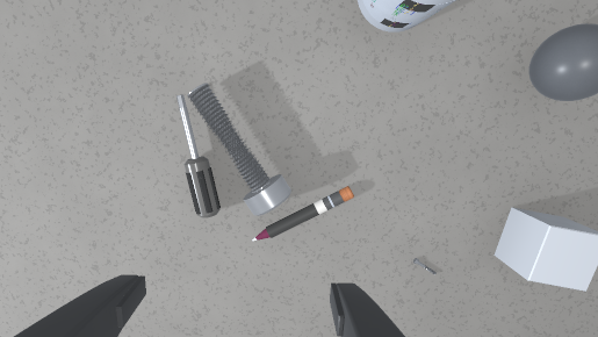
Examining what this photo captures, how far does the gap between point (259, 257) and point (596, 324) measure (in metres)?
0.32

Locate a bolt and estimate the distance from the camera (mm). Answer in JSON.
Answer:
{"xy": [246, 163], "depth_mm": 269}

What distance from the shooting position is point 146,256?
0.31 metres

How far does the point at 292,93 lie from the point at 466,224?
19.3 centimetres

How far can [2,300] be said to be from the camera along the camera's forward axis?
315mm

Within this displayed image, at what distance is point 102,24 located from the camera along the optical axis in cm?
27.0

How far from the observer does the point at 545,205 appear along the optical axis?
12.03 inches

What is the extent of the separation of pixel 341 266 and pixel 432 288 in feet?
0.29

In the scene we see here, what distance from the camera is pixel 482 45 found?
0.919ft

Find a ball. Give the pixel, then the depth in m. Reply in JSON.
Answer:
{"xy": [577, 62], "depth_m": 0.237}

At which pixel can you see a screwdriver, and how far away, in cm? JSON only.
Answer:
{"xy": [199, 172], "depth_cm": 27.2}

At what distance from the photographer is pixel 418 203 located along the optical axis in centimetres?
30.3

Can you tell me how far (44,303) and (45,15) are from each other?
0.27 metres

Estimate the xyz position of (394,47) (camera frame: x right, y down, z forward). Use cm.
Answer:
(7.5, -9.6, 27.9)

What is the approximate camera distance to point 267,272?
31.3 centimetres

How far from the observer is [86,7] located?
26.8 centimetres

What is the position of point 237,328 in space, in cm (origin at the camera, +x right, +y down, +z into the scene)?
(-6.1, 15.9, 32.4)

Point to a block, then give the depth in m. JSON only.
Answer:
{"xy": [550, 249], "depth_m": 0.263}

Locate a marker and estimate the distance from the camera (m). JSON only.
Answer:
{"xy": [305, 213], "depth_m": 0.292}
